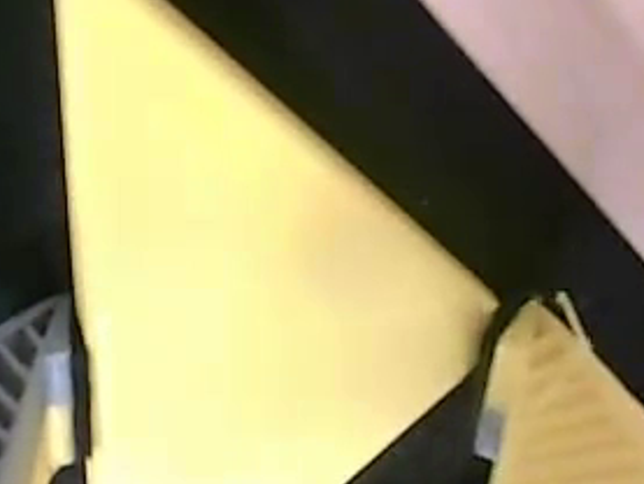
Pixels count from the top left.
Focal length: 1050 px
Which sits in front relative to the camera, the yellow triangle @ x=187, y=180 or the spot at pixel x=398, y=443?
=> The yellow triangle @ x=187, y=180.
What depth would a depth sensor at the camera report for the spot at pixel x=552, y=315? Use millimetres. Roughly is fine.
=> ~121 mm.
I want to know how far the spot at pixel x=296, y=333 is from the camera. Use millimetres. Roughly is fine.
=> ~114 mm.
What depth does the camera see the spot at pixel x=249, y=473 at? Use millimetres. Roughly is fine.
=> ~122 mm.
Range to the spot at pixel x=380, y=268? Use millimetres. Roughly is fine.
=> ~113 mm.
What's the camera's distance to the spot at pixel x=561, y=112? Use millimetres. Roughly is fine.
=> ~105 mm.
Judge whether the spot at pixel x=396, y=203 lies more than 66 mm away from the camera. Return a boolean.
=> True
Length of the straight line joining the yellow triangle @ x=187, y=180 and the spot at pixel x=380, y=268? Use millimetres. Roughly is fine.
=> ~23 mm.
